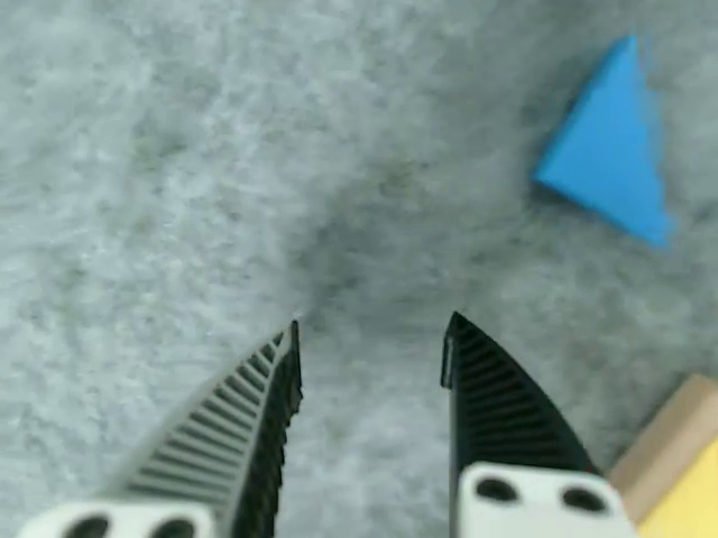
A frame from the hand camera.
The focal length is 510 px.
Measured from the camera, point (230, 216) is 117 mm away.
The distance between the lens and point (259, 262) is 120 mm.
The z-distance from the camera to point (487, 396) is 96 mm.
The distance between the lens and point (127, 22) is 105 mm.
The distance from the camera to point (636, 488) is 134 mm.
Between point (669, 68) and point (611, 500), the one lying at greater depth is point (669, 68).
